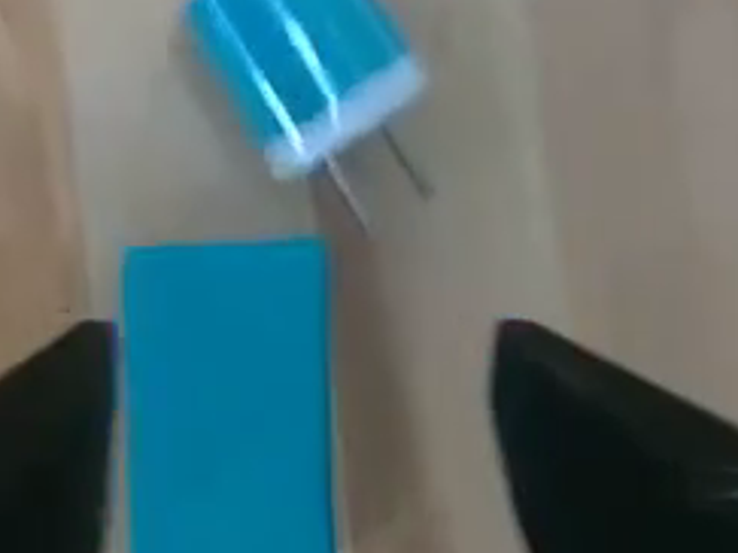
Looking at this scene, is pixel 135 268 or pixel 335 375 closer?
pixel 135 268

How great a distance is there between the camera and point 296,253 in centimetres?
16.3

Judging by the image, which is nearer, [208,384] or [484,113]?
[208,384]

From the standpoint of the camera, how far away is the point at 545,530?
99 mm

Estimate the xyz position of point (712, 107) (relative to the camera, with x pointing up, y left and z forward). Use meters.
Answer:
(0.034, -0.067, 0.205)

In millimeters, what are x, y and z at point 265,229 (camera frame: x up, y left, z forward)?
(9, 20, 182)

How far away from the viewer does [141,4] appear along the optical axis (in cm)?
17.3

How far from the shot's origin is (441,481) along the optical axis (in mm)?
194

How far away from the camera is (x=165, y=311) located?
158mm

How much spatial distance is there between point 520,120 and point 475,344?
44 millimetres

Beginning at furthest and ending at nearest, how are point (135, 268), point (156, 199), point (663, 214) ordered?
1. point (663, 214)
2. point (156, 199)
3. point (135, 268)

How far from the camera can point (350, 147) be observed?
0.185 meters

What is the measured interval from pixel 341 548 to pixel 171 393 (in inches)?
2.01

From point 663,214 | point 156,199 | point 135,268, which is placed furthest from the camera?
point 663,214

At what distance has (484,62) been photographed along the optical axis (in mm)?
192

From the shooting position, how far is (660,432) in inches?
3.31

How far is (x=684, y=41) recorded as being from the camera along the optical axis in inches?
7.99

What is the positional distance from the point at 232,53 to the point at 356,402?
2.79 inches

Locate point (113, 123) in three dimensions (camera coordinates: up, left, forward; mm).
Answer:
(28, 47, 173)

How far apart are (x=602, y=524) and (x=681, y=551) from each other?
0.011m

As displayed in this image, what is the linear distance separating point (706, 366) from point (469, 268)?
0.053m

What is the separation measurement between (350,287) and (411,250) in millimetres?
14

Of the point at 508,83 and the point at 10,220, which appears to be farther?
the point at 508,83
